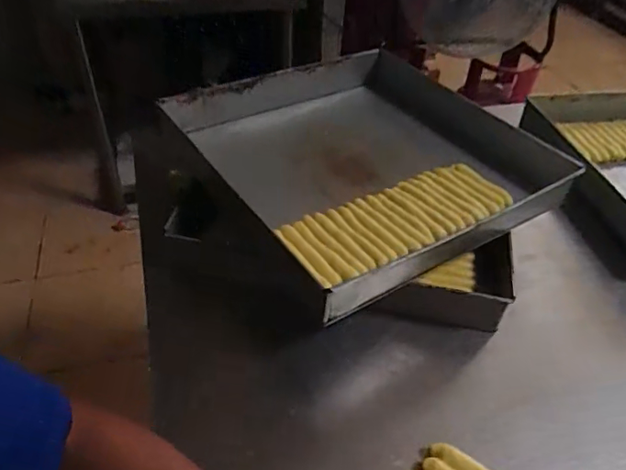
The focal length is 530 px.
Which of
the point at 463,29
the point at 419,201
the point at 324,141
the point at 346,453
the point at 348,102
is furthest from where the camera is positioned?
the point at 463,29

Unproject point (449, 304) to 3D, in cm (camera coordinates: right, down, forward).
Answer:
(15.4, 7.8, 59.5)

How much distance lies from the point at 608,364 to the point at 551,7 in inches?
65.75

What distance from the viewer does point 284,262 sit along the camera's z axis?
608mm

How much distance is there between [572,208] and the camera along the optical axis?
72.7 centimetres

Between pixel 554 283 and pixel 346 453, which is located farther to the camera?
pixel 554 283

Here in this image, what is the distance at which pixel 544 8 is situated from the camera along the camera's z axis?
6.168 ft

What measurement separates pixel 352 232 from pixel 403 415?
0.680 ft

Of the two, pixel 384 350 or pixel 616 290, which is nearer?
pixel 384 350

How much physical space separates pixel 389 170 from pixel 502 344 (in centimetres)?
31.8

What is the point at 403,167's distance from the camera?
80.8 centimetres

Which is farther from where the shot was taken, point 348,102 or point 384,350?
point 348,102

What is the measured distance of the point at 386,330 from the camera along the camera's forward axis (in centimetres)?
62.0

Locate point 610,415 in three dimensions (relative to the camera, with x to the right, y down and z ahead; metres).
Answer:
(0.308, 0.186, 0.545)

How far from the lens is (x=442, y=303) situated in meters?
0.595

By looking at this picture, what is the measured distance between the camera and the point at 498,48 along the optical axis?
77.97 inches

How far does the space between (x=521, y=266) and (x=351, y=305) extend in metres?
0.290

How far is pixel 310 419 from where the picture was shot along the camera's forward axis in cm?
55.5

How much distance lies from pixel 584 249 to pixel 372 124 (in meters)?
0.375

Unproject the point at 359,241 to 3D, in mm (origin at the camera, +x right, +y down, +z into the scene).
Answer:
(53, 8, 608)

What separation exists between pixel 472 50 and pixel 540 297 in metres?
1.576

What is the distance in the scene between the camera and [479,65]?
209.0 cm

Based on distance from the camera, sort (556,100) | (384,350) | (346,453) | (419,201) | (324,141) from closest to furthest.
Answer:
1. (346,453)
2. (384,350)
3. (419,201)
4. (324,141)
5. (556,100)
